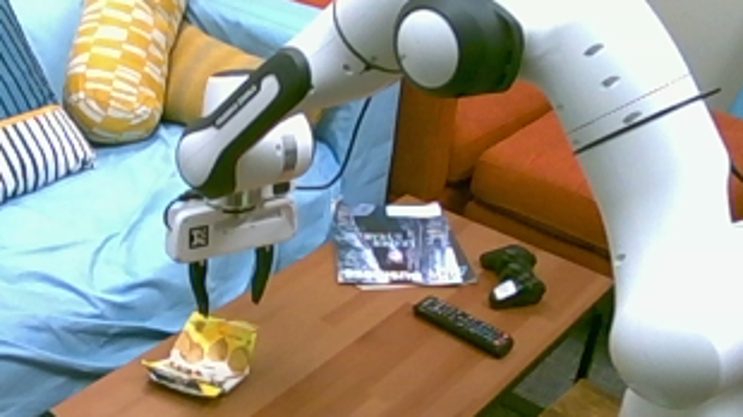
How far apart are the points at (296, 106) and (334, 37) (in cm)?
8.7
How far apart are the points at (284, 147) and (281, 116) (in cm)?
13.0
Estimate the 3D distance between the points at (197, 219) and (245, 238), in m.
0.09
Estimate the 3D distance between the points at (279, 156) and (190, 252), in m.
0.21
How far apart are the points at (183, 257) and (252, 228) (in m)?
0.11
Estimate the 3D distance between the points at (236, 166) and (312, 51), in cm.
18.1
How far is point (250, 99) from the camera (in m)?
1.05
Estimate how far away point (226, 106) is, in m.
1.09
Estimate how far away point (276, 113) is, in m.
1.04
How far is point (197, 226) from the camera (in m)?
1.30
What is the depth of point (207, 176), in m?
1.13
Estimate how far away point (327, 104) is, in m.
1.03
